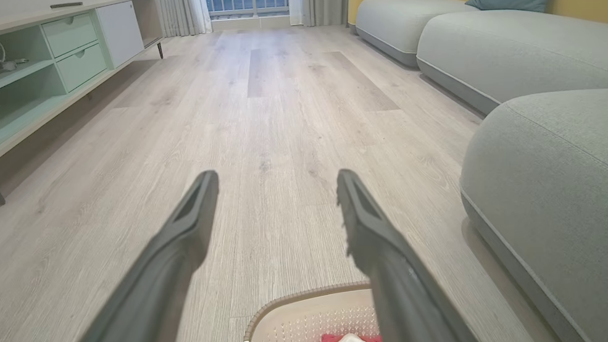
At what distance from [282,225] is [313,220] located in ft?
0.280

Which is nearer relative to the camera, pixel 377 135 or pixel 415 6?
pixel 377 135

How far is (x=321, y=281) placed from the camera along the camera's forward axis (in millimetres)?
676

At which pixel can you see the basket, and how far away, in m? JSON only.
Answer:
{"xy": [289, 319], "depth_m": 0.490}

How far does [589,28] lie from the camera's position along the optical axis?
106.8 cm

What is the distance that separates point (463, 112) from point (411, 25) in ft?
2.348

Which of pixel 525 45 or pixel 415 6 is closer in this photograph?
pixel 525 45

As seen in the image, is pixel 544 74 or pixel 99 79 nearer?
pixel 544 74

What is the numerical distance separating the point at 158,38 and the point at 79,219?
1924 millimetres

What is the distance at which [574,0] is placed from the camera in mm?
1343

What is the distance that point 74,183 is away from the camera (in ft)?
3.243

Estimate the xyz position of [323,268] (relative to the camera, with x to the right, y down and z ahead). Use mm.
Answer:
(43, 217, 707)

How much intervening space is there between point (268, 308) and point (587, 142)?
0.531 meters

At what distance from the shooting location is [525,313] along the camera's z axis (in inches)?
24.05

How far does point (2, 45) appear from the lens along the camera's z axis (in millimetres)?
990

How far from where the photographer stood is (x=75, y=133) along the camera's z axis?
1.294 m

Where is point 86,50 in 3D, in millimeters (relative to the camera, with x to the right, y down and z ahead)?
(-1034, -568, 1316)

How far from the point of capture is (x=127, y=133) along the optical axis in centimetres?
128.1
